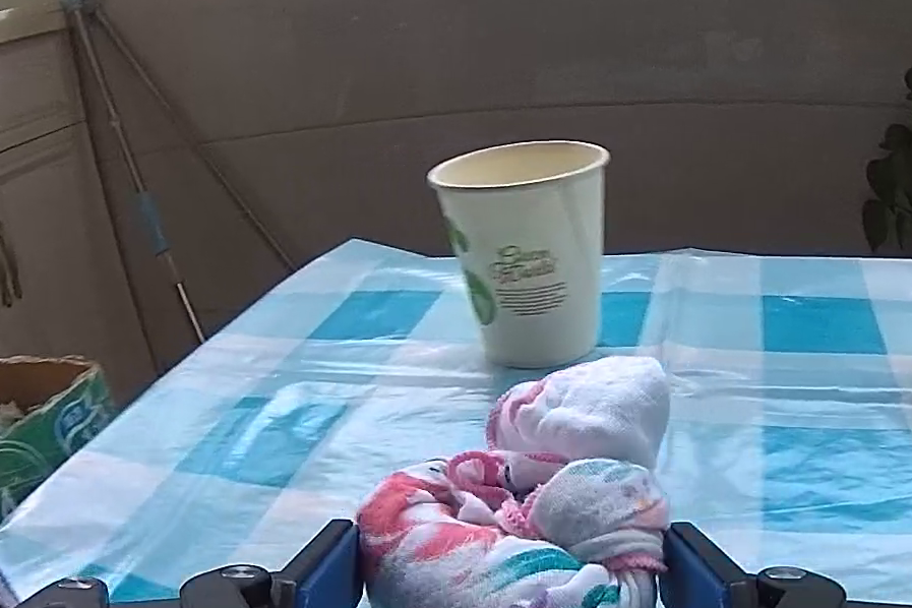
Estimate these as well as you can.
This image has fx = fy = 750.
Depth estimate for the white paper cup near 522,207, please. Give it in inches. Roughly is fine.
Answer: Looks like 11 inches.
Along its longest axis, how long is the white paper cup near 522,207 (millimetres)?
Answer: 98 millimetres or so.
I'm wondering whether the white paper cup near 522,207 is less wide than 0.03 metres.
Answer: No.
